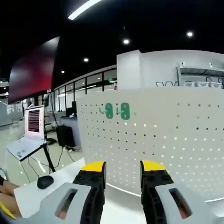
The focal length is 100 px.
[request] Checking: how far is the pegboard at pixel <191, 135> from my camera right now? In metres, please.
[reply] 0.160 m
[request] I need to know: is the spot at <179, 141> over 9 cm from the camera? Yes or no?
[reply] Yes
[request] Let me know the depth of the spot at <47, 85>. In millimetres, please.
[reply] 426 mm
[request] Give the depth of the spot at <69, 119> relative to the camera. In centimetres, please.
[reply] 237.7 cm
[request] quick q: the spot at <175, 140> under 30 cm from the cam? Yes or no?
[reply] Yes
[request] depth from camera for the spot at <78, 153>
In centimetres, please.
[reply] 204.0 cm
